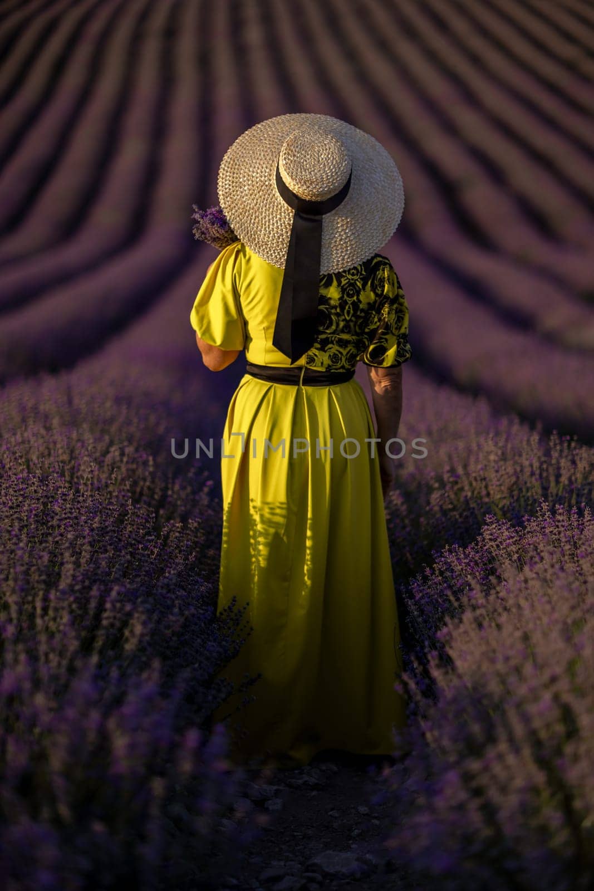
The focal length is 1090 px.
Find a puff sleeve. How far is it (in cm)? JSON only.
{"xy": [221, 303], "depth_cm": 277.9}
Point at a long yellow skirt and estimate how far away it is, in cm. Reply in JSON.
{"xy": [307, 574], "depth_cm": 287.6}
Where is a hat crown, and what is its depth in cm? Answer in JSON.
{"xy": [313, 163], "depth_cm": 258.4}
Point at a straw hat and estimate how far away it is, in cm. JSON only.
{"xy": [310, 179], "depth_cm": 258.7}
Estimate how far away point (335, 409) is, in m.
2.870
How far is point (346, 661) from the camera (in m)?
2.945
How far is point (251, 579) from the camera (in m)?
2.910
